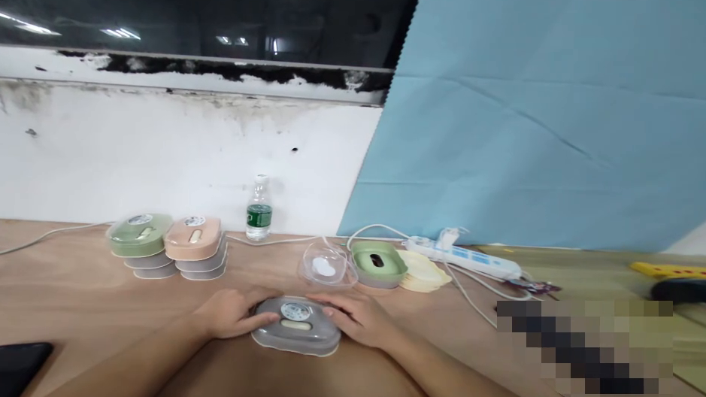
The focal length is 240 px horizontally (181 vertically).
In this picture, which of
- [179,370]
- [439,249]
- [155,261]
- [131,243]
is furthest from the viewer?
[439,249]

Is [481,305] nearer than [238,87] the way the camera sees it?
No

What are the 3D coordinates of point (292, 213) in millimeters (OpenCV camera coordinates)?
(-155, 51, 624)

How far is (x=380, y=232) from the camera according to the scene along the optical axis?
2.436ft

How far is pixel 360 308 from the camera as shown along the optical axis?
0.344 meters

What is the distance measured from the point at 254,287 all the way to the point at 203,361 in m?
0.144

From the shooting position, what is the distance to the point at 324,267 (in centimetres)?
50.1

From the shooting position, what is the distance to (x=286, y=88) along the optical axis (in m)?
0.518

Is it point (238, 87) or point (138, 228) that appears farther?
point (238, 87)

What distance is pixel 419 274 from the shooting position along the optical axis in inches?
21.44

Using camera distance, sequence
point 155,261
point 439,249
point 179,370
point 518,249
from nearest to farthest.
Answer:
point 179,370
point 155,261
point 439,249
point 518,249

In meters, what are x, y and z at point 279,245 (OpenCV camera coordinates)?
(-0.176, 0.154, 0.567)

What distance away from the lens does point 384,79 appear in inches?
22.26

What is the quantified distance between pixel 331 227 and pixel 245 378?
19.06 inches

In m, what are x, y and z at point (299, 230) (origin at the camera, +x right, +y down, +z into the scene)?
(-0.142, 0.116, 0.652)

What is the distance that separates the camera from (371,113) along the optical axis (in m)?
0.555

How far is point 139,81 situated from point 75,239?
49.9 centimetres

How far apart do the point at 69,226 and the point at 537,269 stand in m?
1.206

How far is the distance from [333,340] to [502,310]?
1.230 feet

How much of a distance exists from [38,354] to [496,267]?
0.892m

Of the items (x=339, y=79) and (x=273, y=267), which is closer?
(x=273, y=267)

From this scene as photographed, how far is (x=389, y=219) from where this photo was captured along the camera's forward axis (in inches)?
28.62

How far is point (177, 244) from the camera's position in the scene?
0.322m
